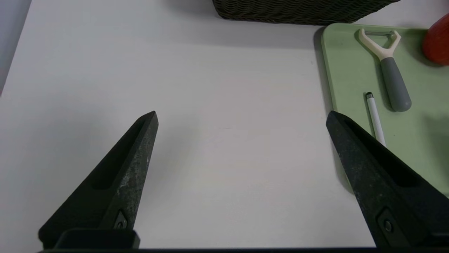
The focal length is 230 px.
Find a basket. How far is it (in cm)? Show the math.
Pixel: (321, 12)
Endpoints: (218, 12), (372, 12)
Span in pixels = 372 - 218 = 154 px
Physical span ≈ 22.9 cm
Depth = focal length · physical span / span in pixels = 230 · 22.9 / 154 = 34.2 cm
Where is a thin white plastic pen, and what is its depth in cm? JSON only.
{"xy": [370, 97], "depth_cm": 32.3}
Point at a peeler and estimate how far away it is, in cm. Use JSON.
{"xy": [395, 85], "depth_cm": 32.3}
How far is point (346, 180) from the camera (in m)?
0.29
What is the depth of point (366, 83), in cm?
33.8
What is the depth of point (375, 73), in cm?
34.5
